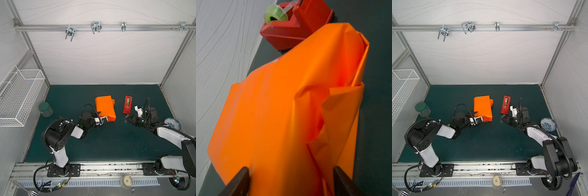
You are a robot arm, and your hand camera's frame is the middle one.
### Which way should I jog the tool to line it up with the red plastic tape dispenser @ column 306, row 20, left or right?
right

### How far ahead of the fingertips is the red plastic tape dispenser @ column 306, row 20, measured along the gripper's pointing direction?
167 millimetres

